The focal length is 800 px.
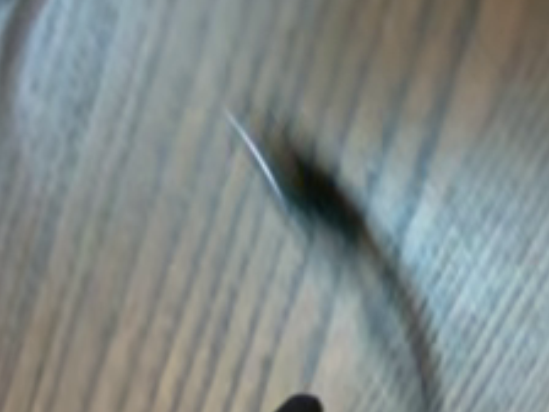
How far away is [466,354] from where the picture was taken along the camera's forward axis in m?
0.197

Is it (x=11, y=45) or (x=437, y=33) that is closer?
(x=437, y=33)

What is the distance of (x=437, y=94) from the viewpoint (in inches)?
6.96

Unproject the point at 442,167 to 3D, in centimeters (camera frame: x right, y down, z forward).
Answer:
(3.9, -0.9, 18.2)

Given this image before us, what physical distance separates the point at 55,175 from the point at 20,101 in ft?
0.061

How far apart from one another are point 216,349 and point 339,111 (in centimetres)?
7.0

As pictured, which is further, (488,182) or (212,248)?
(212,248)

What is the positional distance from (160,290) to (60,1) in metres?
0.072

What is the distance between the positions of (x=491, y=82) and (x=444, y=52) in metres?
0.012

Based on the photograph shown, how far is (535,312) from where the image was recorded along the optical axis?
0.622 ft

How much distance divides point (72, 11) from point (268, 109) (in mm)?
48

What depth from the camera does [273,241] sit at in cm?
19.8

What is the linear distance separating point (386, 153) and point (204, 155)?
0.042m

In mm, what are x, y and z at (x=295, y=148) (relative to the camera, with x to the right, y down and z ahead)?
(5, -13, 188)

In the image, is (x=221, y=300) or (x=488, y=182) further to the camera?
(x=221, y=300)

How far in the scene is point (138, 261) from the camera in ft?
0.679

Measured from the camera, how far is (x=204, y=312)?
20.8 centimetres

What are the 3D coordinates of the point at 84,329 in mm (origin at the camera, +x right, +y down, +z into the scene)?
(-45, 30, 217)

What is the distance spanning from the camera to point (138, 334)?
21.4 centimetres

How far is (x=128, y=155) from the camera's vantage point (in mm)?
198

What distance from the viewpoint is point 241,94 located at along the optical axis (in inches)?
7.36
